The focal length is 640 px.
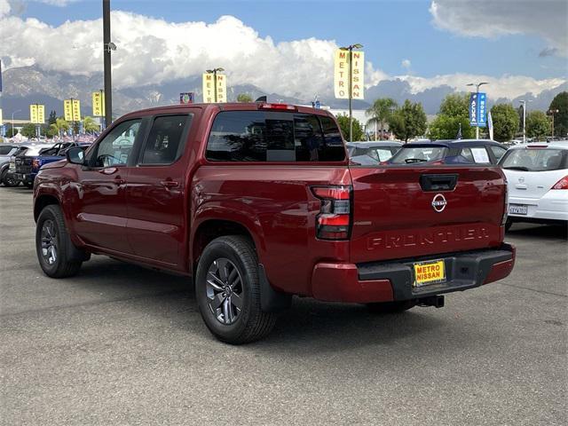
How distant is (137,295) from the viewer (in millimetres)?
6570

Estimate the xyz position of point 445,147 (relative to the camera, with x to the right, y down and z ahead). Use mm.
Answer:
(3029, -1227, 12086)

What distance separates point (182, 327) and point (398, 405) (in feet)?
7.37

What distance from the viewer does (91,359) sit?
4555 mm

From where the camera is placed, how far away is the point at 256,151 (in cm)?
566

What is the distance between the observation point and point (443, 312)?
5.96 meters

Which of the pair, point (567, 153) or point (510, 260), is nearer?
point (510, 260)

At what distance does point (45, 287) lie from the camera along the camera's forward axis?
22.7ft

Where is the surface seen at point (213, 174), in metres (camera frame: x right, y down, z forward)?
(-0.56, -0.30, 5.07)

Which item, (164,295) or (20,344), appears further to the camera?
(164,295)

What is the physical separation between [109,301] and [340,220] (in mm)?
3130

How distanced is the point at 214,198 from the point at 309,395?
1.74 meters

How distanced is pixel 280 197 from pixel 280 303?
784mm

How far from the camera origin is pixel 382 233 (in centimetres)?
431

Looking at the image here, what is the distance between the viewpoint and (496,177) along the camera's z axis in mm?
5031

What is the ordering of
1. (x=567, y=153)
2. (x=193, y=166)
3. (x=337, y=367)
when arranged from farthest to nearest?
1. (x=567, y=153)
2. (x=193, y=166)
3. (x=337, y=367)

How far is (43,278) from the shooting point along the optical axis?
7.44 m

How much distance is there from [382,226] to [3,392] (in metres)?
2.62

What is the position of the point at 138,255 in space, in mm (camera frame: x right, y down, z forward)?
(-1365, 394, 6008)

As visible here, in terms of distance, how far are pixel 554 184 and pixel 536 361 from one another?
646 cm

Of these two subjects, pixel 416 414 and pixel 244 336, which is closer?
pixel 416 414

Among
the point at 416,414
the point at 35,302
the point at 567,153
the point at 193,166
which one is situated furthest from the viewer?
the point at 567,153

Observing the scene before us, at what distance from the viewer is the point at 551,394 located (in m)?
3.98
